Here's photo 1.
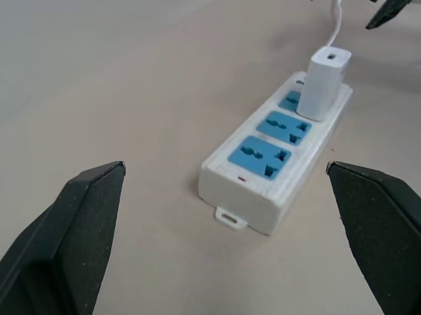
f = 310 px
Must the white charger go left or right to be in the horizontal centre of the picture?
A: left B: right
A: left
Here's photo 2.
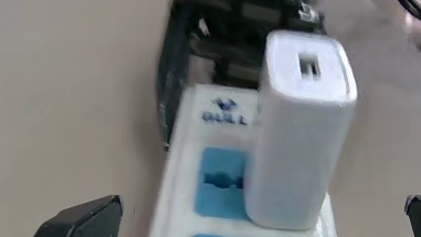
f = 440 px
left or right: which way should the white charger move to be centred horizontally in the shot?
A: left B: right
A: left
